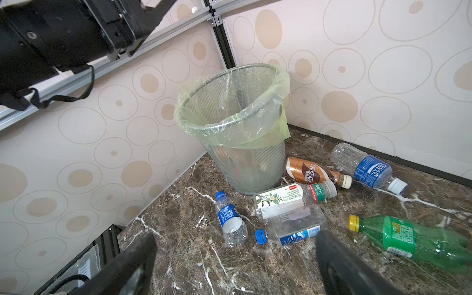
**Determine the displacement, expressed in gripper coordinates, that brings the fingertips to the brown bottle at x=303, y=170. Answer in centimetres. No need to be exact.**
Right: 19 centimetres, down: 17 centimetres, forward: 31 centimetres.

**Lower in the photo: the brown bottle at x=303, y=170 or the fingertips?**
The fingertips.

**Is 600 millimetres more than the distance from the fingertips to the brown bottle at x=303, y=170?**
Yes.

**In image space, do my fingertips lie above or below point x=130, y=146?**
Below.

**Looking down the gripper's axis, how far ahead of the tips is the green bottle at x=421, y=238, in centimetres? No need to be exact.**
12 centimetres.

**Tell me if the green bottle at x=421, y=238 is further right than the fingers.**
Yes.

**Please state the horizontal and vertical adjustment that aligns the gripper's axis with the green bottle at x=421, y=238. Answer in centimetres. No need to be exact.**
Right: 32 centimetres, down: 17 centimetres.

